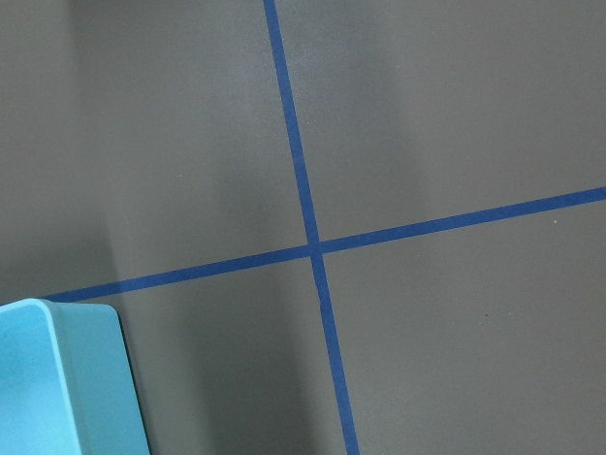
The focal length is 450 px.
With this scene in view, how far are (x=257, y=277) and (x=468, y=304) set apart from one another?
17.4 cm

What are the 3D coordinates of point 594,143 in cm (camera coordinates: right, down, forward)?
(23.7, -6.9, 36.3)

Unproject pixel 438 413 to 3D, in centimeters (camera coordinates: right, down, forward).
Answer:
(10.8, 14.8, 35.7)

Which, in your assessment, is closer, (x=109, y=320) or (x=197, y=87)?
(x=109, y=320)

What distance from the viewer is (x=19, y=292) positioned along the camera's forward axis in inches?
15.44

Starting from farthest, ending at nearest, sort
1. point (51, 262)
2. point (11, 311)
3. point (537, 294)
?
point (51, 262) > point (537, 294) > point (11, 311)

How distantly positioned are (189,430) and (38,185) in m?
0.252

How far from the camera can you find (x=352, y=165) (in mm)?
377

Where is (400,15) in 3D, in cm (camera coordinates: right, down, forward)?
(8.4, -18.3, 38.4)

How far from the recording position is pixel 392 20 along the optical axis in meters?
0.384

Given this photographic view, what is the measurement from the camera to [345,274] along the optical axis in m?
0.371

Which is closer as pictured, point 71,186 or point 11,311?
point 11,311

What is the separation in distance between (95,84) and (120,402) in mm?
273

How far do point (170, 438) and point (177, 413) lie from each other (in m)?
0.022

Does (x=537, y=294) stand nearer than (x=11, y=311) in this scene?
No

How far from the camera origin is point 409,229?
370 mm

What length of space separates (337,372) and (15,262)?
0.298 metres

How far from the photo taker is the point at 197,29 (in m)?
0.398

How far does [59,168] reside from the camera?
0.398 meters

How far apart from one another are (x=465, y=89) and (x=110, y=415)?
376 mm

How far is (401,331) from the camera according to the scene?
14.34 inches

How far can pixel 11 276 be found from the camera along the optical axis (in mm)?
394

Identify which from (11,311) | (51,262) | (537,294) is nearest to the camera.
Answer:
(11,311)
